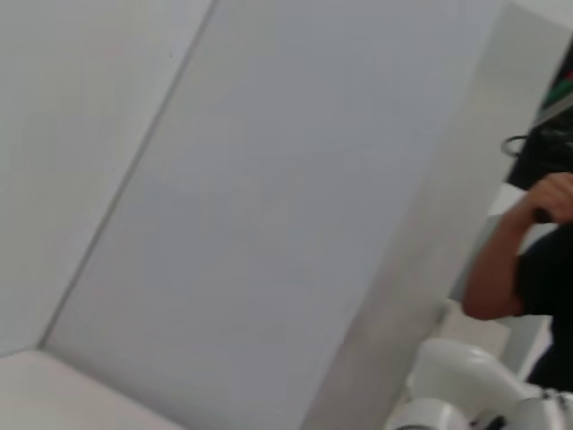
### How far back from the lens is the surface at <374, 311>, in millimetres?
1600

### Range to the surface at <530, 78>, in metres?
1.670

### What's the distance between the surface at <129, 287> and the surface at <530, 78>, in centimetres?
141.3

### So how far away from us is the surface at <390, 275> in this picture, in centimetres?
162.5

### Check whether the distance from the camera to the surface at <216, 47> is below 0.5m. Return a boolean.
false

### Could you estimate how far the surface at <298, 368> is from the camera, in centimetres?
78.7

